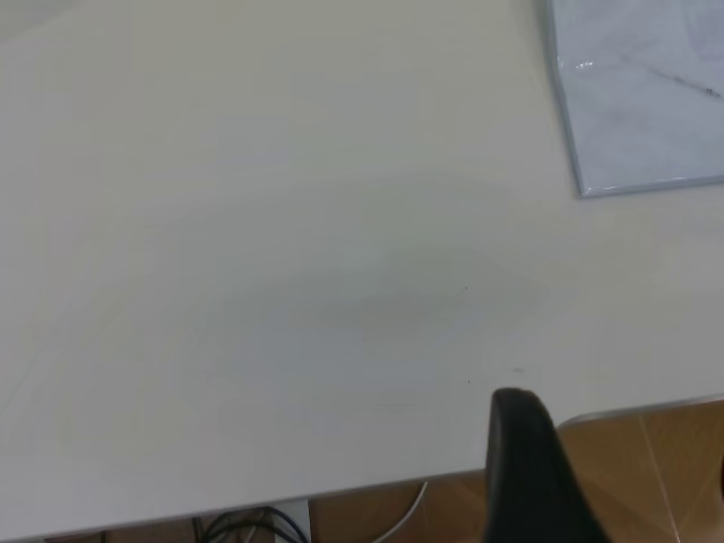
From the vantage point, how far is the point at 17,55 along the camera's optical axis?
58.3 cm

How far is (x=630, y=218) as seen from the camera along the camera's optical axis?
1.577ft

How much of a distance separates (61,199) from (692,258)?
452mm

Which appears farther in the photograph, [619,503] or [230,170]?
[619,503]

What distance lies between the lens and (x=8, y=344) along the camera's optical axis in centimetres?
48.1

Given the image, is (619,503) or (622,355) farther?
(619,503)

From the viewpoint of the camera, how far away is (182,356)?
467 millimetres

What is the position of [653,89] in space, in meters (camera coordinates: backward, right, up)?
(-0.515, 0.209, 0.140)

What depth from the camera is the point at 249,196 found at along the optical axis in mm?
513

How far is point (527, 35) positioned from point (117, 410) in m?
0.411

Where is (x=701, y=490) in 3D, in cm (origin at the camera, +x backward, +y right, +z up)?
(-132.5, 62.8, -39.9)

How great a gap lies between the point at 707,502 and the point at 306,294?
115.4 centimetres

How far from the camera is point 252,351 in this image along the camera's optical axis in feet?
1.525

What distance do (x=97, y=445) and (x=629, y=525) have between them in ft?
3.744

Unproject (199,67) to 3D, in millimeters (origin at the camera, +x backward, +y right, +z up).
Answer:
(-563, -137, 172)

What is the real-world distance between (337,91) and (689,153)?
0.262m

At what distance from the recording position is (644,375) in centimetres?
43.8

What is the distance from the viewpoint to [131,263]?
0.498 m

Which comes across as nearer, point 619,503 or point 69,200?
point 69,200

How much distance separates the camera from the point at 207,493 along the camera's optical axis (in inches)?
16.96

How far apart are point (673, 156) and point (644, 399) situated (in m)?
0.179
